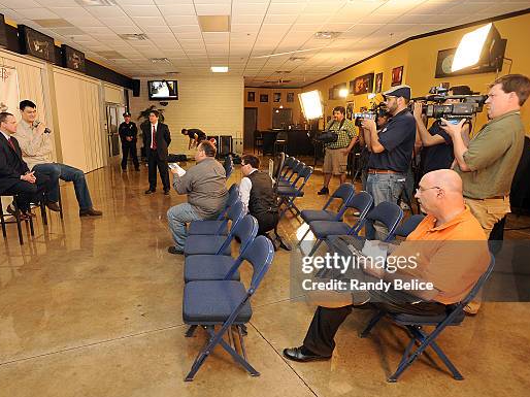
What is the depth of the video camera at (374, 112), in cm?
354.7
